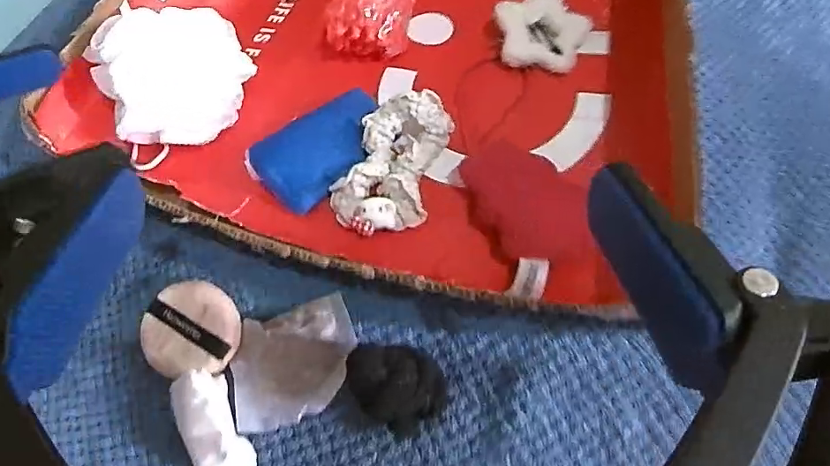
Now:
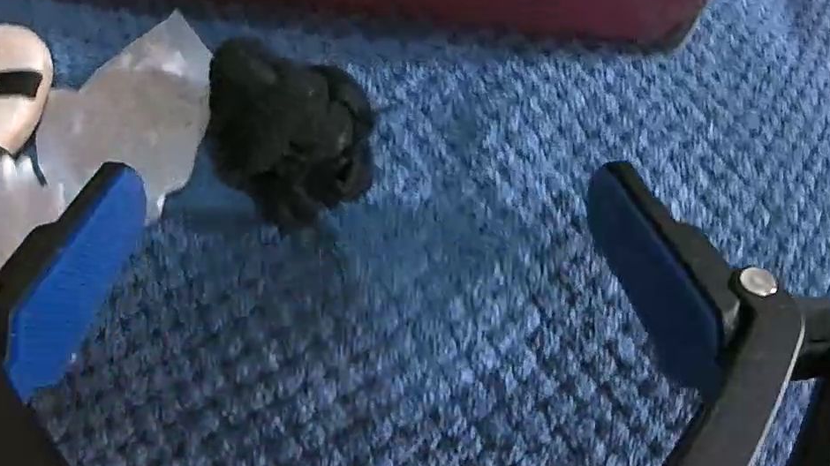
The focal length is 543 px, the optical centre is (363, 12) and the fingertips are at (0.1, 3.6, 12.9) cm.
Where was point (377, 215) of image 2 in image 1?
[445, 424]
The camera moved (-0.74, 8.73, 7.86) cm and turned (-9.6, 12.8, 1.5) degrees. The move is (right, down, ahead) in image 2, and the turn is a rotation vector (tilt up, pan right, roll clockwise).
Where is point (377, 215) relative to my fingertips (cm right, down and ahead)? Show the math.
Same point in image 1: (445, 424)
Lens distortion: too large to triangulate
Estimated depth ~ 12.0 cm
Right of the camera ~ 0.3 cm
Down from the camera ~ 4.7 cm
Offset = (right, down, depth) - fingertips = (0.3, 4.7, 12.0) - (0.1, 3.6, 12.9) = (0.2, 1.1, -0.9) cm
Between the fingers? yes
